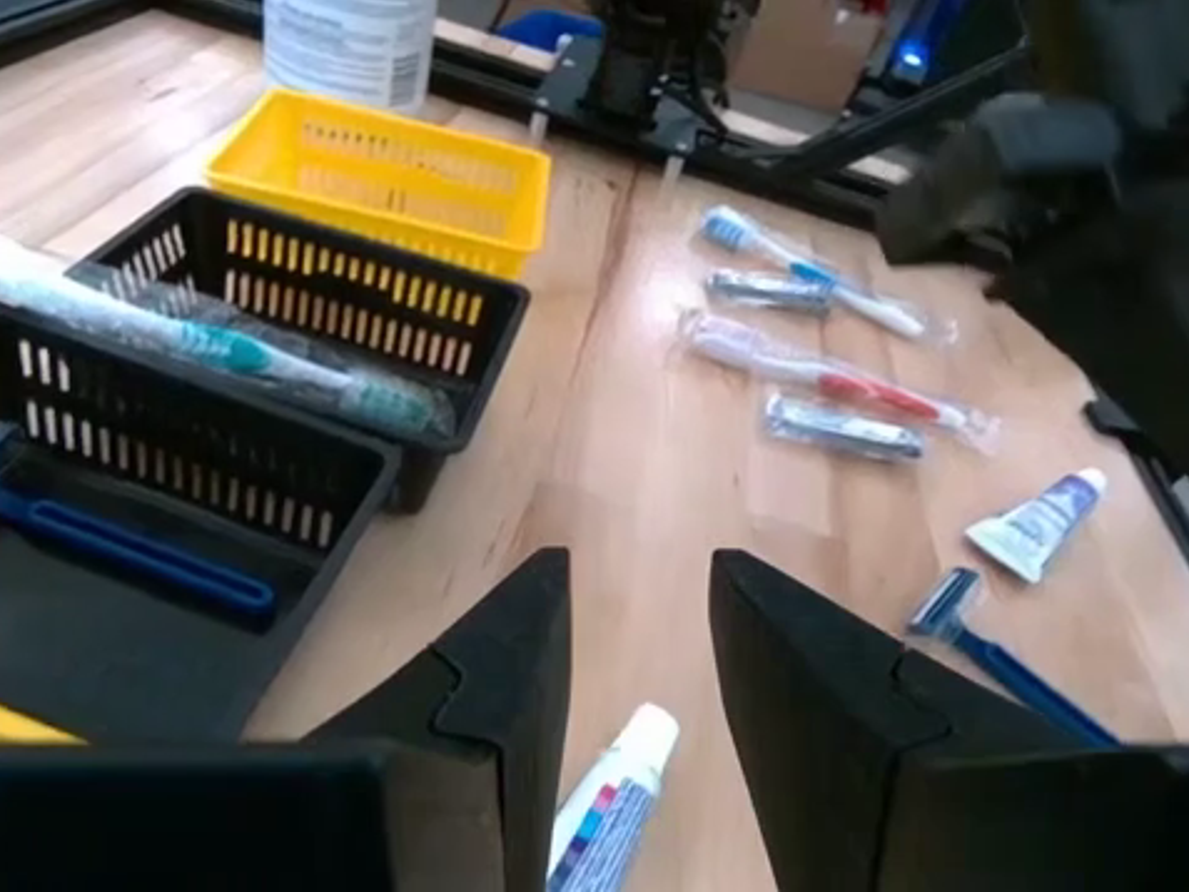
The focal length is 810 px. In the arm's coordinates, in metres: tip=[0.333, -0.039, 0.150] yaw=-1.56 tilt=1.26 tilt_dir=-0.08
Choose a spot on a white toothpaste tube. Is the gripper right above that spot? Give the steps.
White toothpaste tube: pixel (601, 818)
Where the gripper would land: below the image
Gap right in the image ≈ 0.034 m
Gap up in the image ≈ 0.039 m
Image right, in the arm's axes = (cos(yaw), sin(yaw)) = (cos(-1.56), sin(-1.56)) = (0.011, -1.000)
Image up, in the arm's axes = (-sin(yaw), cos(yaw)) = (1.000, 0.011)
Move = gap right * image right + gap up * image up = 0.034 * (0.011, -1.000) + 0.039 * (1.000, 0.011) = (0.039, -0.034) m
New position = tip + move = (0.333, -0.039) + (0.039, -0.034) = (0.372, -0.073) m
Distance to move = sqrt(0.039^2 + (-0.034)^2) = 0.052 m
Lined up (within 0.02 m)? 0.052 >= 0.02, so no
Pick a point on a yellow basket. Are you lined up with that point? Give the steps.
Yellow basket: pixel (434, 190)
Where the gripper would land: below the image
Gap right in the image ≈ -0.062 m
Gap up in the image ≈ 0.375 m
Image right, in the arm's axes = (cos(yaw), sin(yaw)) = (cos(-1.56), sin(-1.56)) = (0.011, -1.000)
Image up, in the arm's axes = (-sin(yaw), cos(yaw)) = (1.000, 0.011)
Move = gap right * image right + gap up * image up = -0.062 * (0.011, -1.000) + 0.375 * (1.000, 0.011) = (0.374, 0.066) m
New position = tip + move = (0.333, -0.039) + (0.374, 0.066) = (0.707, 0.027) m
Distance to move = sqrt(0.374^2 + 0.066^2) = 0.380 m
Lined up (within 0.02 m)? 0.380 >= 0.02, so no
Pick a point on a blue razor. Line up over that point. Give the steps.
Blue razor: pixel (940, 619)
Where the gripper would land: below the image
Gap right in the image ≈ 0.182 m
Gap up in the image ≈ 0.141 m
Image right, in the arm's axes = (cos(yaw), sin(yaw)) = (cos(-1.56), sin(-1.56)) = (0.011, -1.000)
Image up, in the arm's axes = (-sin(yaw), cos(yaw)) = (1.000, 0.011)
Move = gap right * image right + gap up * image up = 0.182 * (0.011, -1.000) + 0.141 * (1.000, 0.011) = (0.143, -0.180) m
New position = tip + move = (0.333, -0.039) + (0.143, -0.180) = (0.476, -0.219) m
Distance to move = sqrt(0.143^2 + (-0.180)^2) = 0.230 m
Lined up before the move (within 0.02 m)? 0.230 >= 0.02, so no
